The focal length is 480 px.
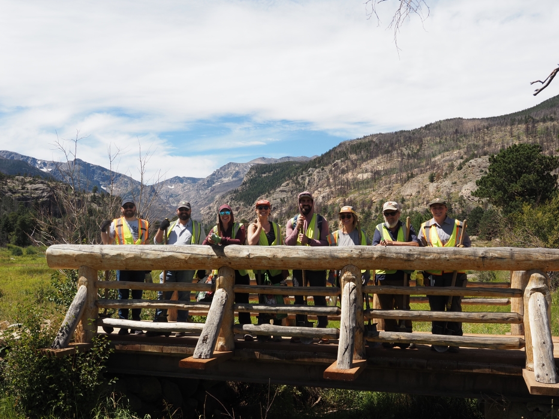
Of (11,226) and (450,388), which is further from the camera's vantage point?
(11,226)

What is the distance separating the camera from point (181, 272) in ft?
18.8

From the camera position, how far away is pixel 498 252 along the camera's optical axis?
453 centimetres

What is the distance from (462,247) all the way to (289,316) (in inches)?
109

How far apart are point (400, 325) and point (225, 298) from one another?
1989mm

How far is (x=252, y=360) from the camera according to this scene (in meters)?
5.06

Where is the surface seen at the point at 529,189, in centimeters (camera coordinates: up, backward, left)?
(120, -2942, -1517)

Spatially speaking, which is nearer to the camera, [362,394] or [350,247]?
[350,247]

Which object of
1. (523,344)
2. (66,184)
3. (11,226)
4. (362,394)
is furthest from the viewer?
(11,226)

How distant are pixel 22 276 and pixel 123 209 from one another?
19226 millimetres

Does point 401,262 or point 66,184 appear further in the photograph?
point 66,184

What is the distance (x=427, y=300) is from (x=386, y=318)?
2.18 m

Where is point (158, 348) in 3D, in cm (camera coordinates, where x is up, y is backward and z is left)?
(-149, -518, 130)

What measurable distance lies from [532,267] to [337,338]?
199cm

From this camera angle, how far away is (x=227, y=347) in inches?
197

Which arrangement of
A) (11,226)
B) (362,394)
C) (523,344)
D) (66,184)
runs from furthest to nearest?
(11,226)
(66,184)
(362,394)
(523,344)

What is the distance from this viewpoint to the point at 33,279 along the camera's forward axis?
19.9 metres

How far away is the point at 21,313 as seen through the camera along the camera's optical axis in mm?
5680

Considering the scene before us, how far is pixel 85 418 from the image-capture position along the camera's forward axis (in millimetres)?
4995

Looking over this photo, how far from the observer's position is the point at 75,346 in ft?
17.2

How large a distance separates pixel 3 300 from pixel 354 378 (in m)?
11.6

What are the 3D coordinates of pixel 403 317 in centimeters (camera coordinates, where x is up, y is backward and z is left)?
(-106, -473, -121)

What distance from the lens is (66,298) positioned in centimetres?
720
